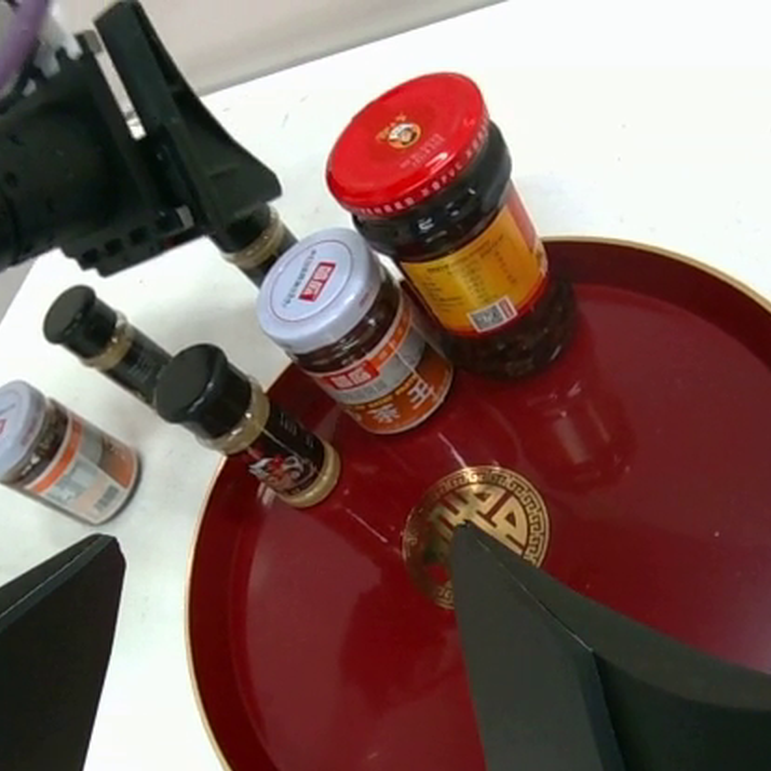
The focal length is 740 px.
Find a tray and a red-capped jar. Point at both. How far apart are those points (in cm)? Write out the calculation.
Tray: pixel (684, 470), depth ≈ 29.6 cm
Red-capped jar: pixel (419, 168), depth ≈ 25.9 cm
Difference in the image plane ≈ 15.7 cm
Depth difference = 29.6 - 25.9 = 3.7 cm
Total distance = √(difference in the image plane² + depth difference²) = √(15.7² + 3.7²) = 16.1 cm
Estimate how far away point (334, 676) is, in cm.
34.2
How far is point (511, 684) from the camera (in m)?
0.106
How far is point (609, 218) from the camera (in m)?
0.378
